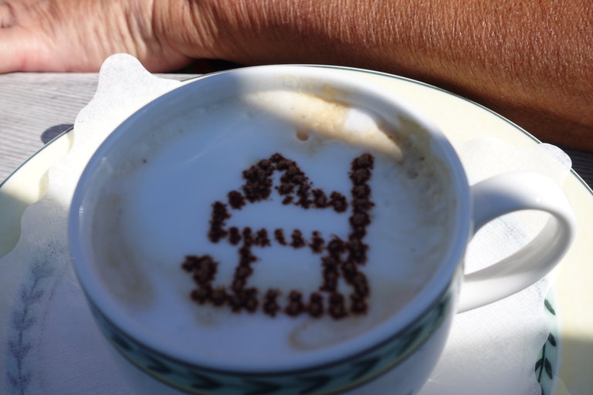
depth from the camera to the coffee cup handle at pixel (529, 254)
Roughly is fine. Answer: 20 cm from the camera.
